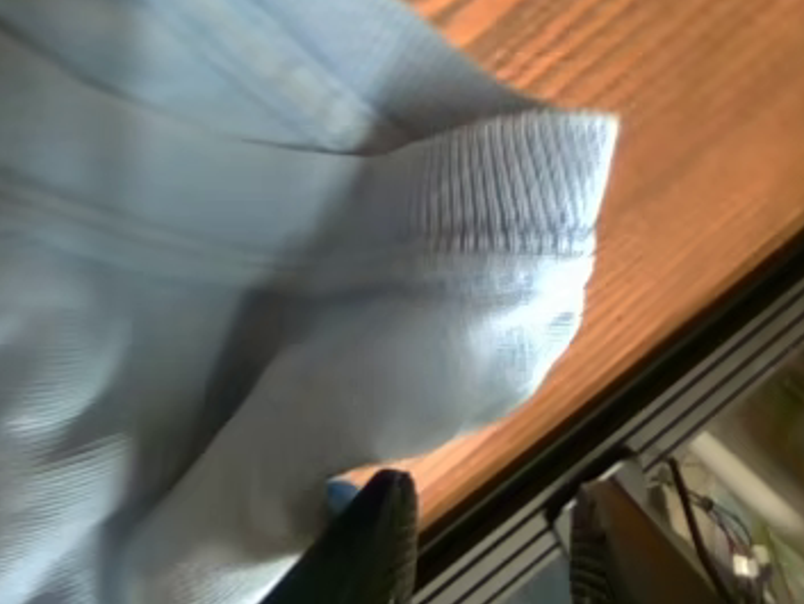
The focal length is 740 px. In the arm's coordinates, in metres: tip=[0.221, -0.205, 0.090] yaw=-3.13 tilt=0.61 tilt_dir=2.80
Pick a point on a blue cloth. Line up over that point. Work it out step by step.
Blue cloth: at (181, 229)
Where the gripper would land: (246, 162)
Error right in the picture ≈ -0.017 m
Error up in the picture ≈ -0.013 m
Picture right, in the arm's axes = (cos(yaw), sin(yaw)) = (cos(-3.13), sin(-3.13)) = (-1.000, -0.012)
Picture up, in the arm's axes = (-sin(yaw), cos(yaw)) = (0.012, -1.000)
Move = error right × picture right + error up × picture up = -0.017 × (-1.000, -0.012) + (-0.013) × (0.012, -1.000) = (0.017, 0.013) m
New position = tip + move = (0.221, -0.205) + (0.017, 0.013) = (0.238, -0.192) m
Distance to move = √(0.017² + 0.013²) = 0.021 m
Lined up before moving (within 0.02 m)? 0.021 ≥ 0.02, so no
